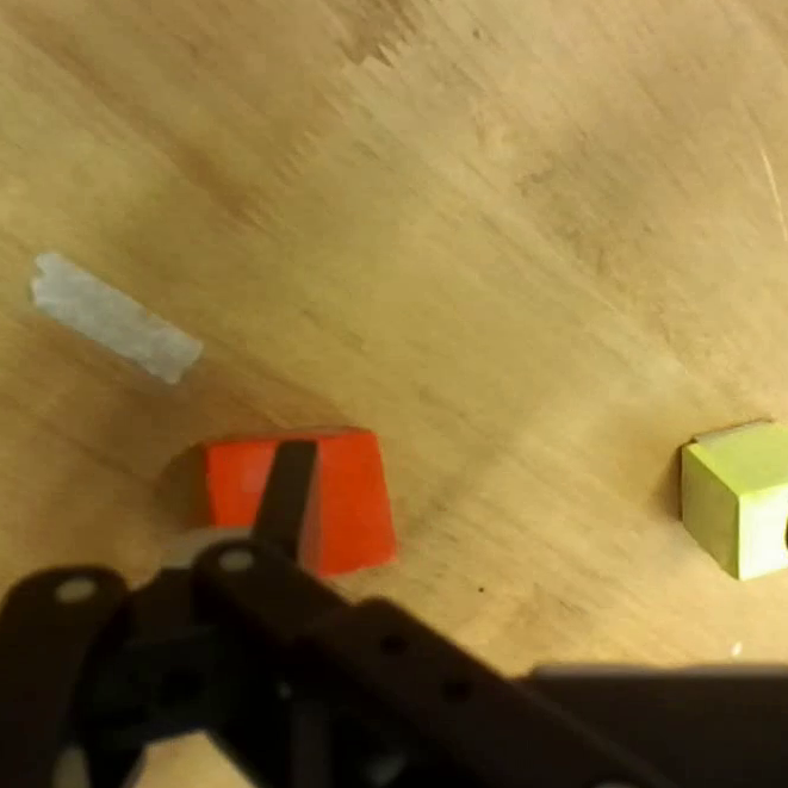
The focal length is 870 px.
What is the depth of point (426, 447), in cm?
23.9
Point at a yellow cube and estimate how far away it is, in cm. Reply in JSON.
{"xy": [732, 496], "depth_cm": 23.8}
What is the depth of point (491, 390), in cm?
24.0
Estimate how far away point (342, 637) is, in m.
0.091
